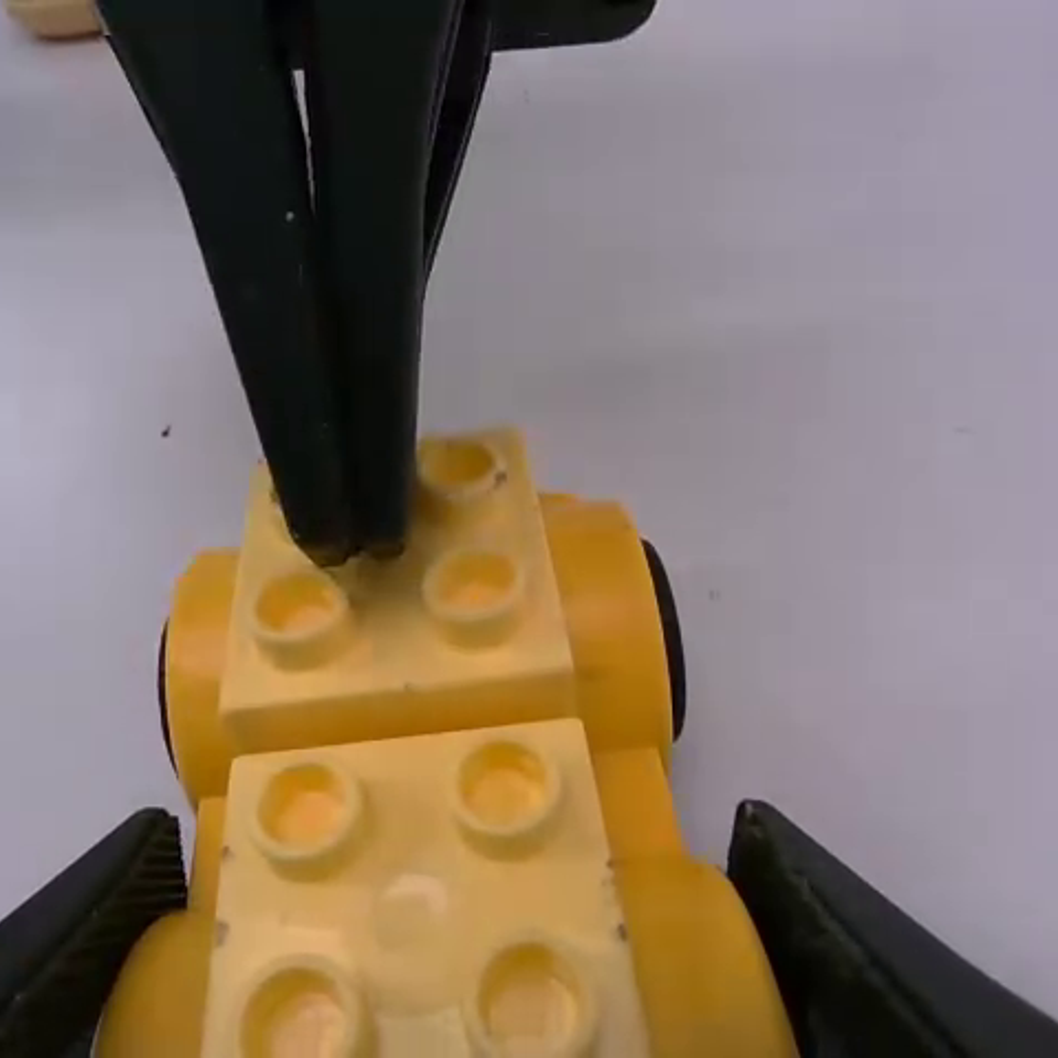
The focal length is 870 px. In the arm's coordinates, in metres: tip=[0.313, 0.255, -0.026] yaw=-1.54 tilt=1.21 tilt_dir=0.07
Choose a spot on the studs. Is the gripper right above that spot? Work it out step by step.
Studs: at (477, 587)
Where the gripper would land: (452, 856)
Offset right in the picture: about 0.005 m
Offset up in the picture: about 0.016 m
Picture right, in the arm's axes = (cos(yaw), sin(yaw)) = (cos(-1.54), sin(-1.54)) = (0.031, -1.000)
Picture up, in the arm's axes = (-sin(yaw), cos(yaw)) = (1.000, 0.031)
Move = offset right * picture right + offset up * picture up = 0.005 * (0.031, -1.000) + 0.016 * (1.000, 0.031) = (0.016, -0.005) m
New position = tip + move = (0.313, 0.255) + (0.016, -0.005) = (0.329, 0.250) m
Distance to move = sqrt(0.016^2 + (-0.005)^2) = 0.017 m
Lined up (within 0.02 m)? 0.017 < 0.02, so yes
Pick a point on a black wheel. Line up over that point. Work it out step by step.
Black wheel: at (668, 640)
Where the gripper would land: (452, 856)
Offset right in the picture: about 0.028 m
Offset up in the picture: about 0.023 m
Picture right, in the arm's axes = (cos(yaw), sin(yaw)) = (cos(-1.54), sin(-1.54)) = (0.031, -1.000)
Picture up, in the arm's axes = (-sin(yaw), cos(yaw)) = (1.000, 0.031)
Move = offset right * picture right + offset up * picture up = 0.028 * (0.031, -1.000) + 0.023 * (1.000, 0.031) = (0.024, -0.027) m
New position = tip + move = (0.313, 0.255) + (0.024, -0.027) = (0.337, 0.228) m
Distance to move = sqrt(0.024^2 + (-0.027)^2) = 0.036 m
Already lined up (within 0.02 m)? 0.036 >= 0.02, so no
